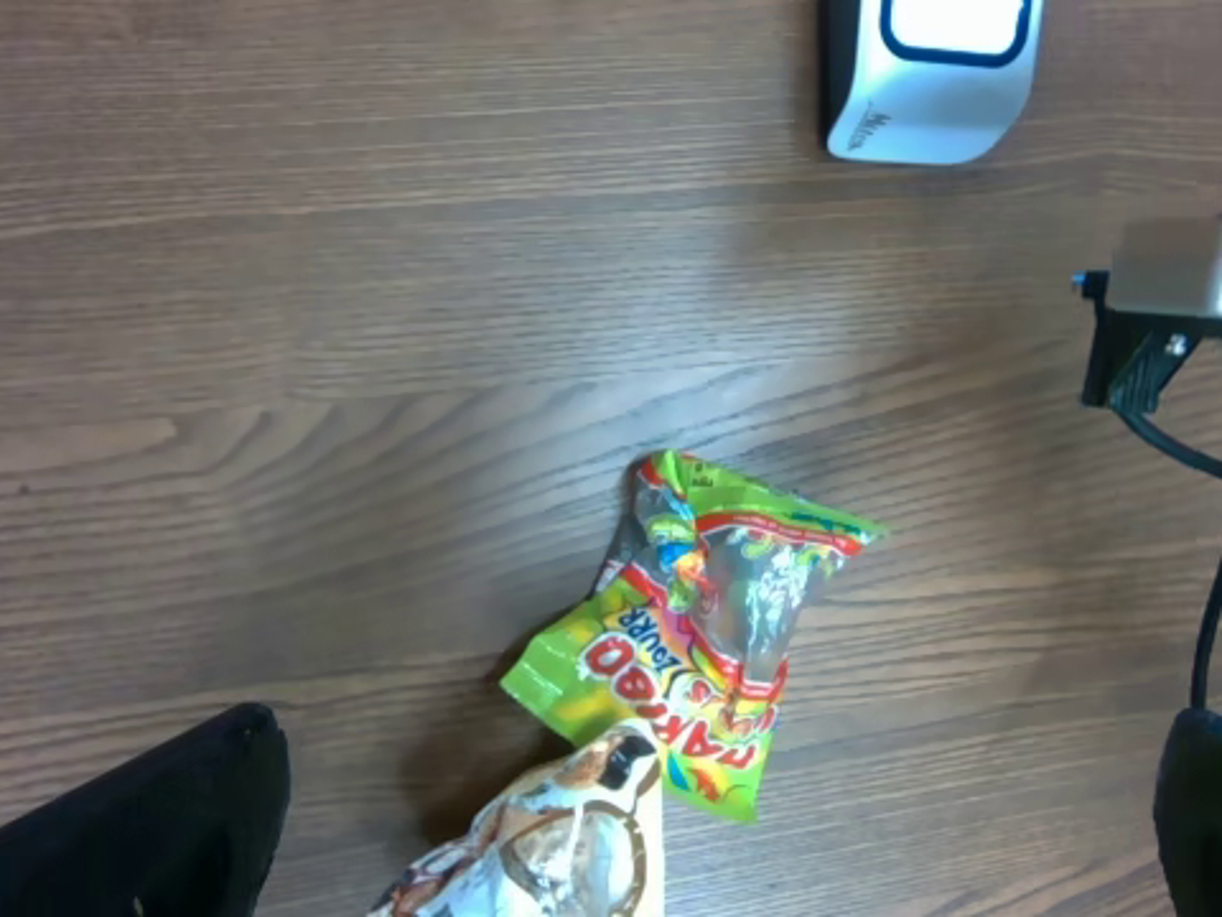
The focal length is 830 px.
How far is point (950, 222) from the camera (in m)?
0.447
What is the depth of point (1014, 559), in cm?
44.6
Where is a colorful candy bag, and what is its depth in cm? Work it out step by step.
Location: (665, 653)
Edges: (643, 716), (749, 476)
Size in pixels = sqrt((749 - 643)^2 + (716 - 476)^2) = 262 px
Real size: about 11.8 cm
Distance from the camera = focal length * real size / size in pixels = 830 * 11.8 / 262 = 37.4 cm
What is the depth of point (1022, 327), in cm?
45.3
